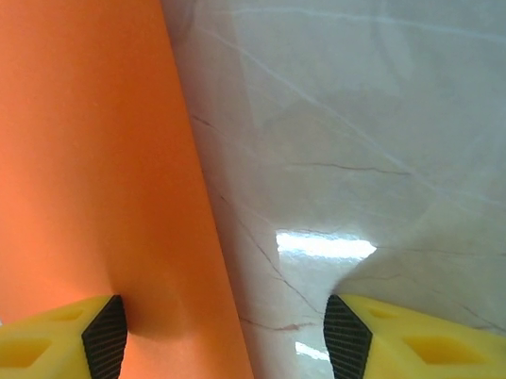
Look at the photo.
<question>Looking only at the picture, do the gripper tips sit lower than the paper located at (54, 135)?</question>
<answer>Yes.</answer>
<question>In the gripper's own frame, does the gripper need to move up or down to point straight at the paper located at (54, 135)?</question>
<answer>In the gripper's frame, pointing straight at the paper located at (54, 135) requires the gripper to move up.</answer>
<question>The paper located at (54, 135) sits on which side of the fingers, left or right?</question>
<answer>For alignment with the paper located at (54, 135), the direction of travel is left.</answer>
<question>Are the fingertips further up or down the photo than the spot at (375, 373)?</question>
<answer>In the photo, the fingertips appear further up.</answer>
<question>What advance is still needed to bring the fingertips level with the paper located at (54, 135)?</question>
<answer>Measured along the approach axis, the fingertips are short of the paper located at (54, 135) by 0.5 in.</answer>
